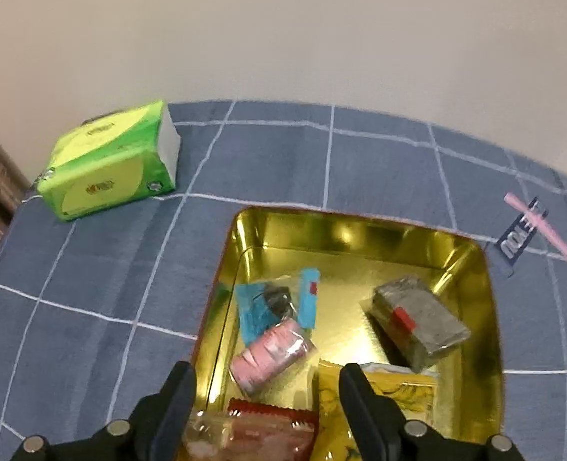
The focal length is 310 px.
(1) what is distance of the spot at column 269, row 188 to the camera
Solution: 28.0 cm
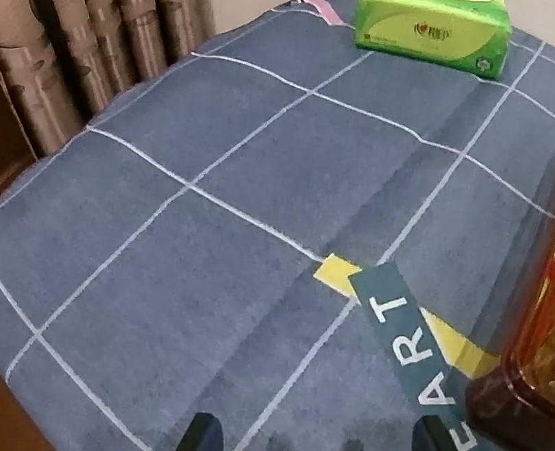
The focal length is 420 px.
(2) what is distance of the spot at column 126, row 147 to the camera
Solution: 28.6 cm
